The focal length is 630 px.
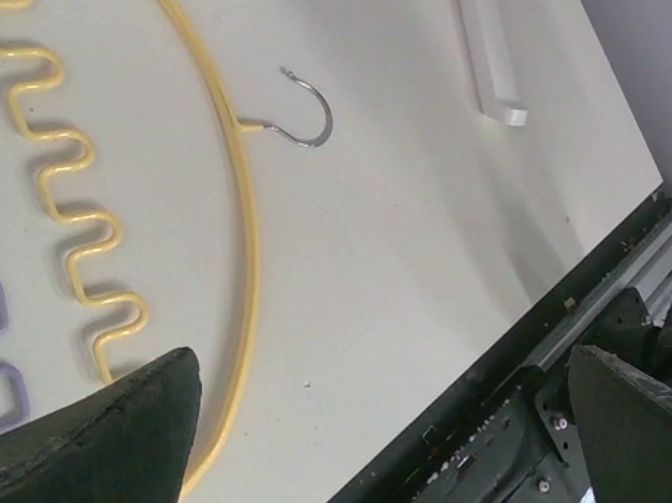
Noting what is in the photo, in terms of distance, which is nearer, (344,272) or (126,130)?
(126,130)

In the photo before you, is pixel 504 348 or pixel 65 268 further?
pixel 504 348

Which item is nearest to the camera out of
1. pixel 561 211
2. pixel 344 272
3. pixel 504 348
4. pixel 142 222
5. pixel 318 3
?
pixel 142 222

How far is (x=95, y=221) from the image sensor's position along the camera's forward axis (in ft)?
1.199

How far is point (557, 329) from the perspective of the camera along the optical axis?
558mm

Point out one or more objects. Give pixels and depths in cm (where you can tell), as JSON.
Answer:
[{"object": "purple hanger", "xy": [0, 300]}, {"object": "black arm-mount bar", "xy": [472, 443], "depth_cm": 46.6}]

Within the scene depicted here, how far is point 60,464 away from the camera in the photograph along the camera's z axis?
0.089m

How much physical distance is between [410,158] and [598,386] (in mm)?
390

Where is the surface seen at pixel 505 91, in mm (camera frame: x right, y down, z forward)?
(151, -141, 552)

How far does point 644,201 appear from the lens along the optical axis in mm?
692

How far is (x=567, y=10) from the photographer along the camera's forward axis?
0.662 metres

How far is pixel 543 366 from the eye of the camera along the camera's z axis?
1.724ft

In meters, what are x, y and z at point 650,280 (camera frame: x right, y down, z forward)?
(0.334, 0.030, 0.639)

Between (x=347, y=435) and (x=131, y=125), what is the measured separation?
0.782 feet

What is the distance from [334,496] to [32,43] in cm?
32.5

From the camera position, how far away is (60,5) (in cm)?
38.3

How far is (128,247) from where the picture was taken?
0.372 metres

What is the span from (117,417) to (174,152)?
1.024 ft
